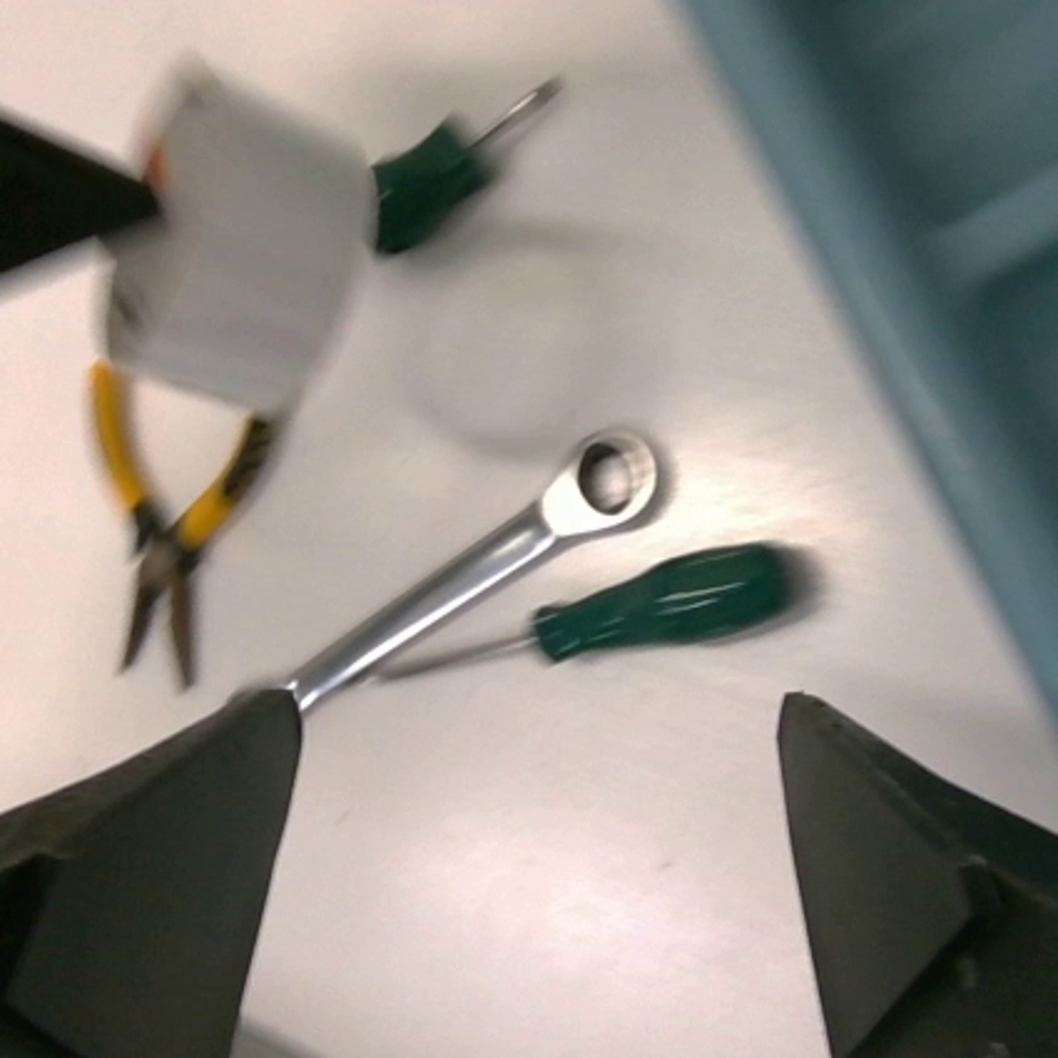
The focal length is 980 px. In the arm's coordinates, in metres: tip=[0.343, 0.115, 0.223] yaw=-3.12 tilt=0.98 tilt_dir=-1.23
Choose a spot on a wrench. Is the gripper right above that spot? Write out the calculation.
Wrench: at (568, 511)
Where the gripper would land: (809, 667)
Gap right in the picture ≈ -0.087 m
Gap up in the picture ≈ 0.056 m
Picture right, in the arm's axes = (cos(yaw), sin(yaw)) = (cos(-3.12), sin(-3.12)) = (-1.000, -0.022)
Picture up, in the arm's axes = (-sin(yaw), cos(yaw)) = (0.022, -1.000)
Move = gap right · picture right + gap up · picture up = -0.087 · (-1.000, -0.022) + 0.056 · (0.022, -1.000) = (0.088, -0.054) m
New position = tip + move = (0.343, 0.115) + (0.088, -0.054) = (0.431, 0.061) m
Distance to move = √(0.088² + (-0.054)²) = 0.103 m
Lined up (within 0.02 m)? 0.103 ≥ 0.02, so no
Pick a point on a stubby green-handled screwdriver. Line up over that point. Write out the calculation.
Stubby green-handled screwdriver: at (718, 591)
Where the gripper would land: (809, 667)
Gap right in the picture ≈ -0.024 m
Gap up in the picture ≈ 0.026 m
Picture right, in the arm's axes = (cos(yaw), sin(yaw)) = (cos(-3.12), sin(-3.12)) = (-1.000, -0.022)
Picture up, in the arm's axes = (-sin(yaw), cos(yaw)) = (0.022, -1.000)
Move = gap right · picture right + gap up · picture up = -0.024 · (-1.000, -0.022) + 0.026 · (0.022, -1.000) = (0.025, -0.025) m
New position = tip + move = (0.343, 0.115) + (0.025, -0.025) = (0.368, 0.090) m
Distance to move = √(0.025² + (-0.025)²) = 0.035 m
Already lined up (within 0.02 m)? 0.035 ≥ 0.02, so no
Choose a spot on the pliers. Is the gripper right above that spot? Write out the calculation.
Pliers: at (170, 546)
Where the gripper would land: (809, 667)
Gap right in the picture ≈ -0.290 m
Gap up in the picture ≈ 0.048 m
Picture right, in the arm's axes = (cos(yaw), sin(yaw)) = (cos(-3.12), sin(-3.12)) = (-1.000, -0.022)
Picture up, in the arm's axes = (-sin(yaw), cos(yaw)) = (0.022, -1.000)
Move = gap right · picture right + gap up · picture up = -0.290 · (-1.000, -0.022) + 0.048 · (0.022, -1.000) = (0.291, -0.042) m
New position = tip + move = (0.343, 0.115) + (0.291, -0.042) = (0.634, 0.073) m
Distance to move = √(0.291² + (-0.042)²) = 0.294 m
Lined up (within 0.02 m)? 0.294 ≥ 0.02, so no
